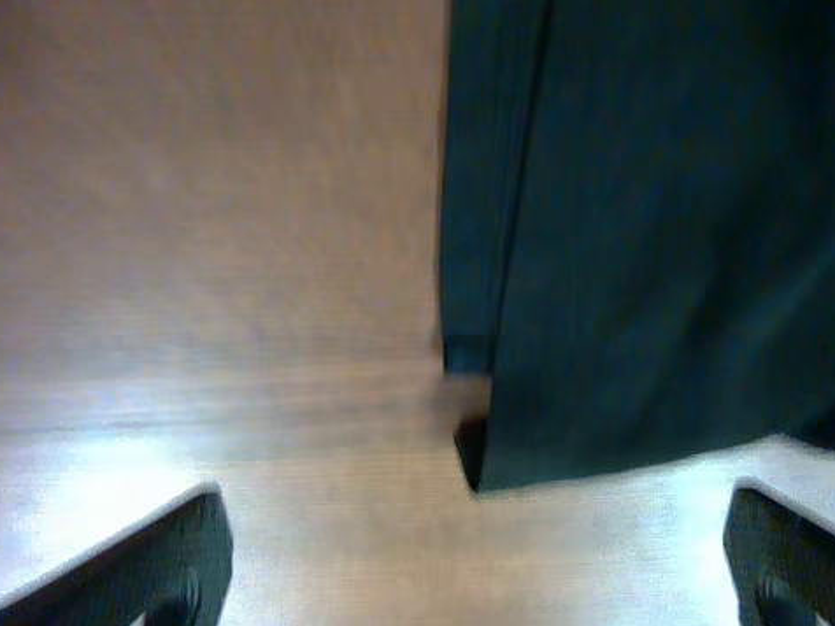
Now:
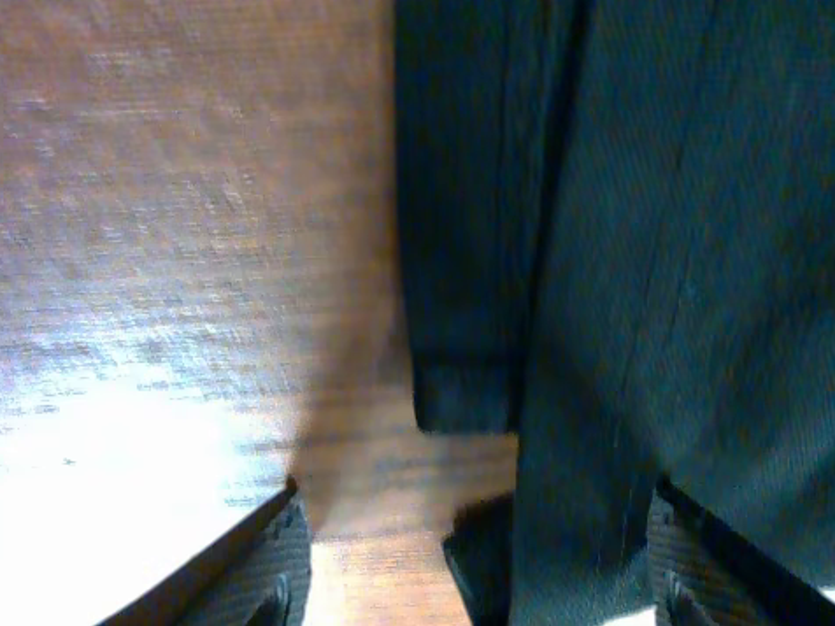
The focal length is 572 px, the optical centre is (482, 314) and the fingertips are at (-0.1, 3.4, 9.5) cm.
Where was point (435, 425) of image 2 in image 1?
[453, 369]
